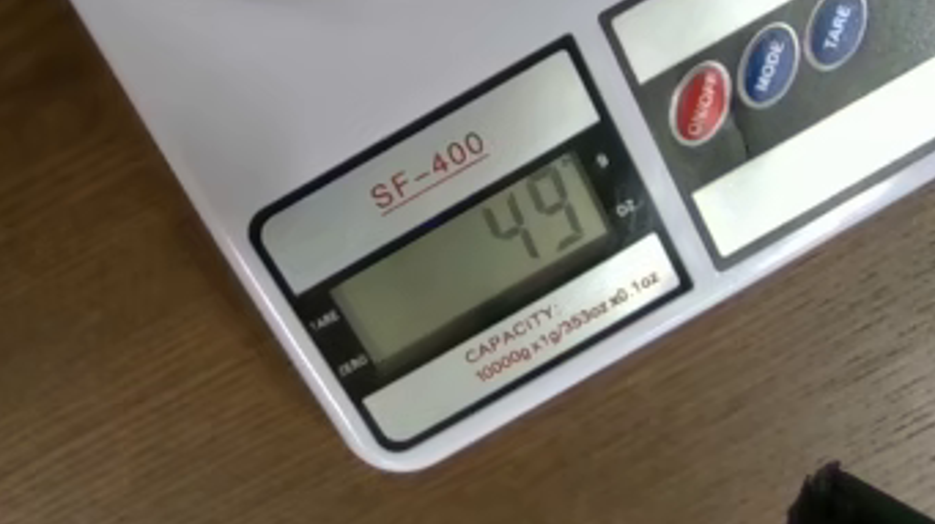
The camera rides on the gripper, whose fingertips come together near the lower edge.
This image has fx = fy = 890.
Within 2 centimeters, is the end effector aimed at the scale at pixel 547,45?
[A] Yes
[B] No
[B] No
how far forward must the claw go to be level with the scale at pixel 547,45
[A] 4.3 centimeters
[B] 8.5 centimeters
[B] 8.5 centimeters
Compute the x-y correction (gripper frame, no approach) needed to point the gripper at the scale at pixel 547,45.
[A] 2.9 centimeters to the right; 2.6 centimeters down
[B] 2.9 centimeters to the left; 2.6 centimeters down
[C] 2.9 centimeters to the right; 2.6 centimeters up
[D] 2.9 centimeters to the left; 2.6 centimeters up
[C] 2.9 centimeters to the right; 2.6 centimeters up
